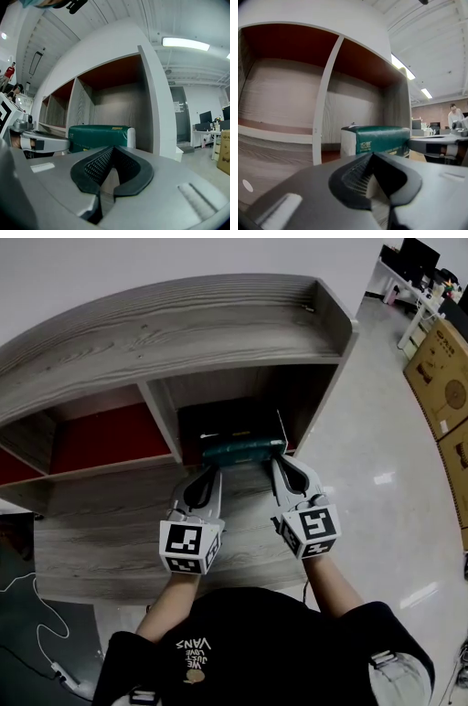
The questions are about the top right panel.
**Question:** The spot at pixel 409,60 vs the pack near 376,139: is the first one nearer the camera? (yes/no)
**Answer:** No.

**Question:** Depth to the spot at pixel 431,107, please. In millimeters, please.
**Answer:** ~2782mm.

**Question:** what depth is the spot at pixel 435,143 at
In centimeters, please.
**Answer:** ~7.7cm.

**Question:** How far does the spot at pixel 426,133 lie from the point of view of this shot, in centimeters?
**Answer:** ~142.0cm.

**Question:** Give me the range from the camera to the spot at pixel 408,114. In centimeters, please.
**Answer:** ~20.9cm.

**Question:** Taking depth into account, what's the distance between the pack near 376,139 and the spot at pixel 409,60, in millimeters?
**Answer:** ~2455mm.

